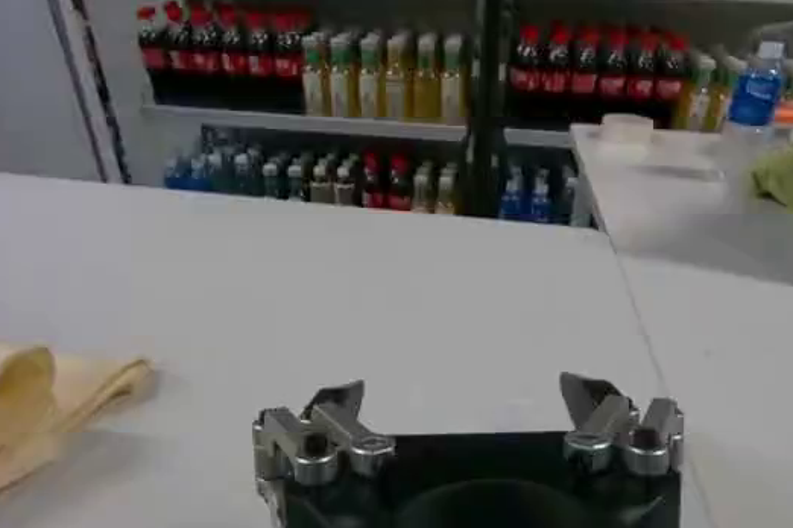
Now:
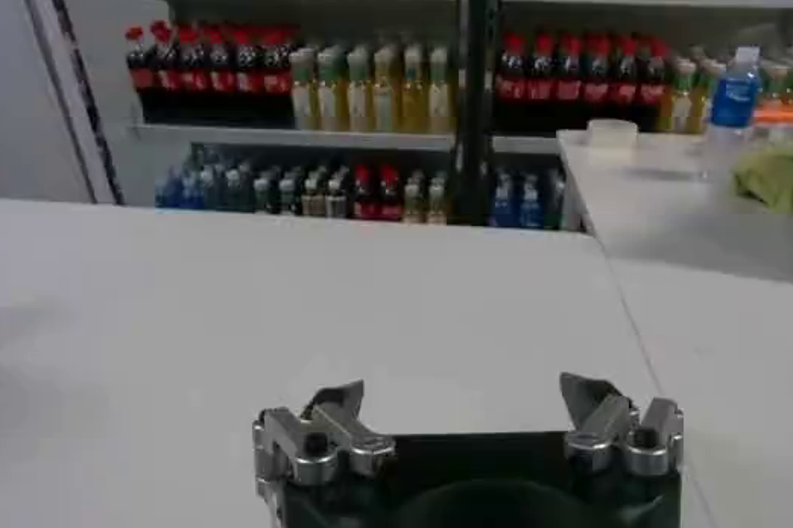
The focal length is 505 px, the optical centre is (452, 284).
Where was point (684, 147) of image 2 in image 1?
[701, 145]
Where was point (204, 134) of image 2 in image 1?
[214, 117]
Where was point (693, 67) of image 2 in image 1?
[713, 64]
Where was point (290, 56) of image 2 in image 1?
[303, 41]
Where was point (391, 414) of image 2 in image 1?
[391, 413]
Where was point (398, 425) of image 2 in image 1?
[399, 425]
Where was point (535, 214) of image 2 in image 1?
[545, 209]
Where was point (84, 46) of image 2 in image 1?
[95, 23]
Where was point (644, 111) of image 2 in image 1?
[661, 107]
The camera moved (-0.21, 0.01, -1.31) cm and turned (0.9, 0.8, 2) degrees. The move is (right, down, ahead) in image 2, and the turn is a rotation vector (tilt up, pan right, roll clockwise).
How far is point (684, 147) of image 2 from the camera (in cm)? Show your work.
In image 1: (701, 145)
Lens distortion: small
Corrected for the turn = (701, 145) rotated by (-0.9, -0.8, -2) degrees = (686, 146)
Parallax in x = 686 − 684 = 2 px, too small to triangulate
Depth by eye ≈ 103.5 cm
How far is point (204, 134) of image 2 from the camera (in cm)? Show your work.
In image 1: (214, 117)
Lens distortion: small
Corrected for the turn = (214, 117) rotated by (-0.9, -0.8, -2) degrees = (201, 133)
Parallax in x = 201 − 204 = -3 px, too small to triangulate
Depth by eye ≈ 133.6 cm
